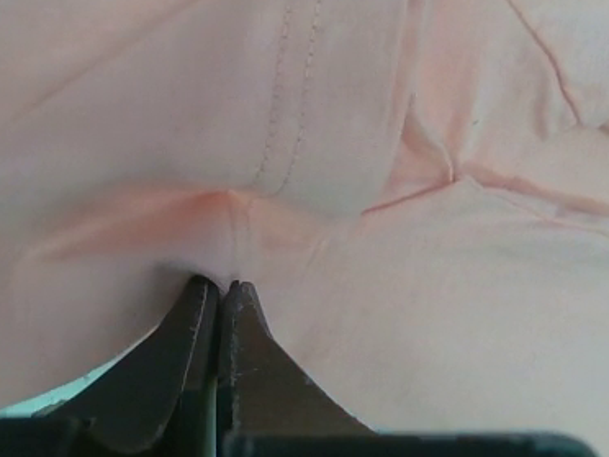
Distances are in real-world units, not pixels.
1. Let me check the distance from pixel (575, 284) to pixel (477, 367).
About 4.4 centimetres.
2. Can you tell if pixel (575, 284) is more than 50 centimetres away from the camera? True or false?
false
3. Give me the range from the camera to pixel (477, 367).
About 23.1 centimetres from the camera.
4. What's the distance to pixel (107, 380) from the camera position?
Around 8.7 centimetres.
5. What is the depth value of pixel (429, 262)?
The depth is 21.2 centimetres.
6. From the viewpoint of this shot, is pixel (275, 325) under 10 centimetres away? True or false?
false
